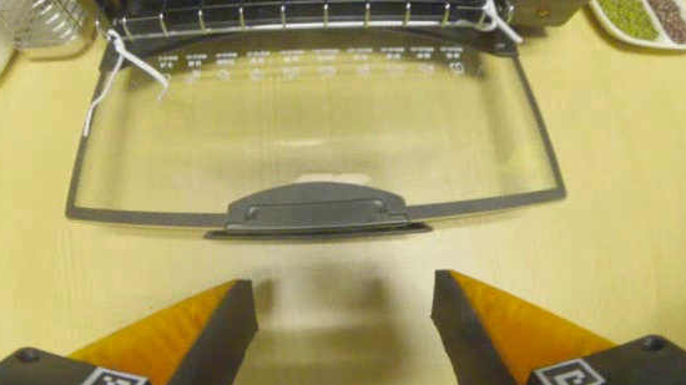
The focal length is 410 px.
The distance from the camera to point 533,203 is 8.9 in.
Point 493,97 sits 10.0 in from the camera.
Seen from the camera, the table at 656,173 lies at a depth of 9.7 in.
